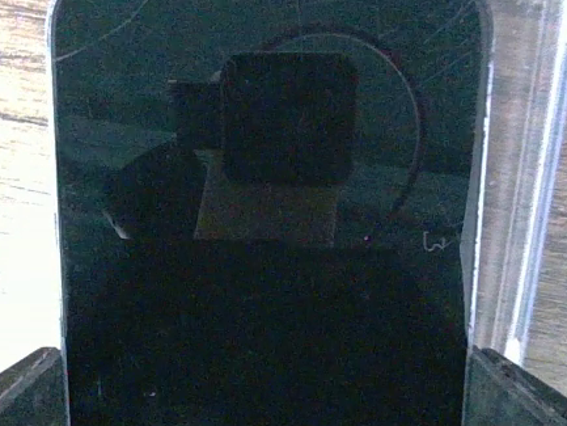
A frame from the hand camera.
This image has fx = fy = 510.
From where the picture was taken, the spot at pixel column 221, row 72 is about eight centimetres away.
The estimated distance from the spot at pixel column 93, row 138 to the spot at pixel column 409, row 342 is six centimetres.
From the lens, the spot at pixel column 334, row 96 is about nine centimetres away.
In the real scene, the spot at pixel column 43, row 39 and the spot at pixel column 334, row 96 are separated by six centimetres, point to point.
